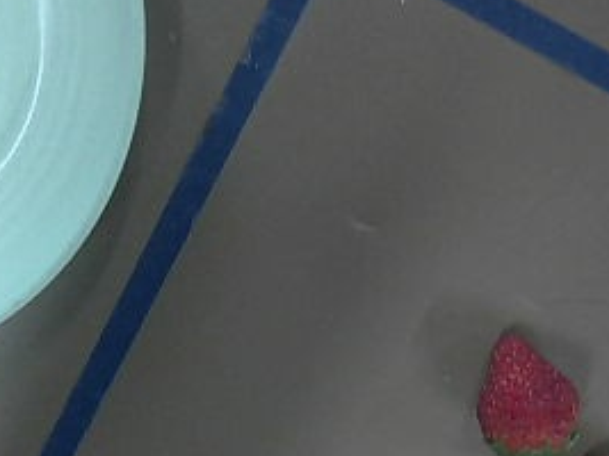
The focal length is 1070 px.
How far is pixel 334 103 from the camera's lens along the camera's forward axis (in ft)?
1.00

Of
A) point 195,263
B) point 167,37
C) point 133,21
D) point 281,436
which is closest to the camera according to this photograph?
point 133,21

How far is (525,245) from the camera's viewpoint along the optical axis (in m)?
0.32

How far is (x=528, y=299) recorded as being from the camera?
1.080ft

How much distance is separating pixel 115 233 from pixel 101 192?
30mm

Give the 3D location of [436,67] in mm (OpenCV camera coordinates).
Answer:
(37, -45, 304)

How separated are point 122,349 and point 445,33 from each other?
0.14 meters

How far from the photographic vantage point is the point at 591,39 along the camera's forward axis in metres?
0.30

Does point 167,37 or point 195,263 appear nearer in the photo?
point 167,37

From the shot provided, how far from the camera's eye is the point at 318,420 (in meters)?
0.34

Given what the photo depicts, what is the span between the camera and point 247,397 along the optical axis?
335 mm

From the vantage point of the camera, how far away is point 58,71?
0.29 meters

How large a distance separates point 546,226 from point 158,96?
121 millimetres

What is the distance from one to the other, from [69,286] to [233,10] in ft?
0.31

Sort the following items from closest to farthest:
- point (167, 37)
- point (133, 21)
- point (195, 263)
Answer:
1. point (133, 21)
2. point (167, 37)
3. point (195, 263)

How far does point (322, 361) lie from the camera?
0.33 meters

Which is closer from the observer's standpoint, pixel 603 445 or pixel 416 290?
pixel 416 290

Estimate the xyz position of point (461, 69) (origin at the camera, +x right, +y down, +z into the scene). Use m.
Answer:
(0.045, -0.045, 0.305)

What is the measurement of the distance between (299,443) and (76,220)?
0.11 meters

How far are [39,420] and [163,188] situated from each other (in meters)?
0.09

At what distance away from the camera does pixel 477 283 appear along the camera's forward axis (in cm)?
32.7

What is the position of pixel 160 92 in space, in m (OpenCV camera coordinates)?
(-0.040, -0.038, 0.302)
